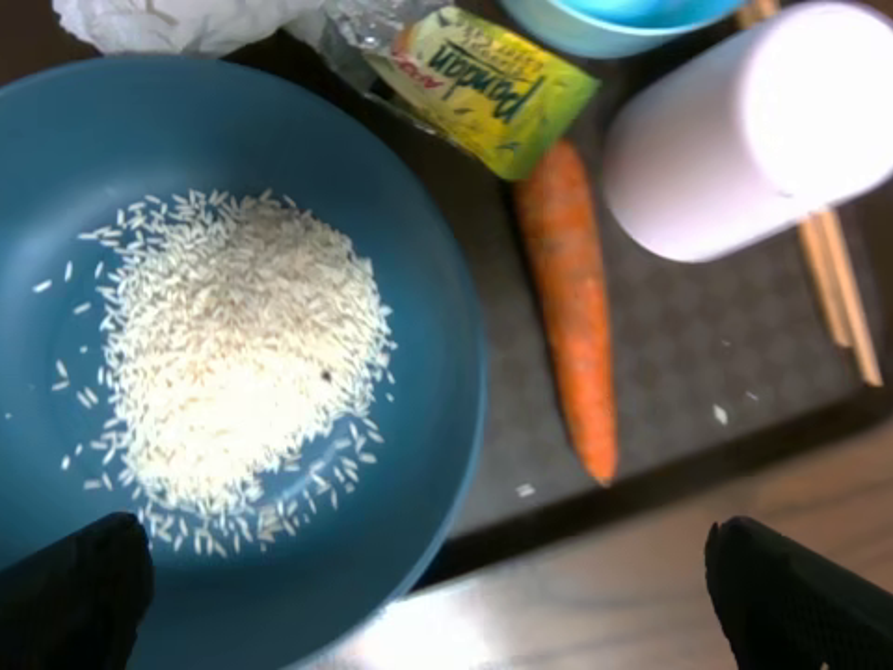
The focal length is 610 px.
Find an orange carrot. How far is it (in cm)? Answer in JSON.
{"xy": [555, 201], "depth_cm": 22.0}
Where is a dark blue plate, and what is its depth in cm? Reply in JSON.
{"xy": [108, 131], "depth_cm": 20.7}
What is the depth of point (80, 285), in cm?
22.7
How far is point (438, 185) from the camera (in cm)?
24.3
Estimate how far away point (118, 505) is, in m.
0.228
